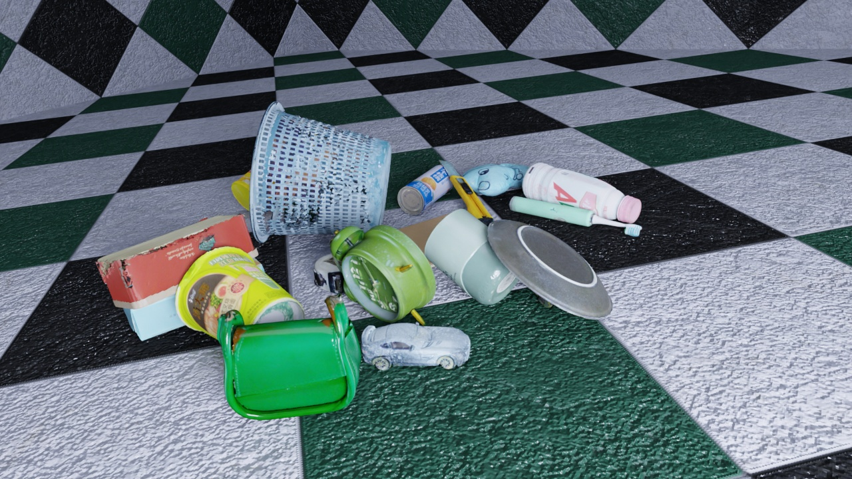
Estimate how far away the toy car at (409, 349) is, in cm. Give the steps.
Opposite edges: (361, 346), (471, 345)
True size ~ 12.1 cm
Size in the image = sqrt((471 - 361)**2 + (346 - 345)**2) = 110 px
Focal length ~ 610 px
Depth = focal length * true size / size in the image = 610 * 12.1 / 110 = 67.1 cm
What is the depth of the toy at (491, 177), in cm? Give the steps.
Opposite edges: (463, 174), (526, 171)
True size ~ 11.7 cm
Size in the image = sqrt((526 - 463)**2 + (174 - 171)**2) = 63 px
Depth = focal length * true size / size in the image = 610 * 11.7 / 63 = 113.3 cm
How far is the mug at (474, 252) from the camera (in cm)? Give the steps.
Opposite edges: (436, 224), (511, 290)
True size ~ 12.8 cm
Size in the image = sqrt((511 - 436)**2 + (290 - 224)**2) = 100 px
Depth = focal length * true size / size in the image = 610 * 12.8 / 100 = 78.1 cm
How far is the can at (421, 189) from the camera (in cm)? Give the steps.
Opposite edges: (402, 210), (451, 172)
True size ~ 11.2 cm
Size in the image = sqrt((451 - 402)**2 + (210 - 172)**2) = 62 px
Depth = focal length * true size / size in the image = 610 * 11.2 / 62 = 110.2 cm
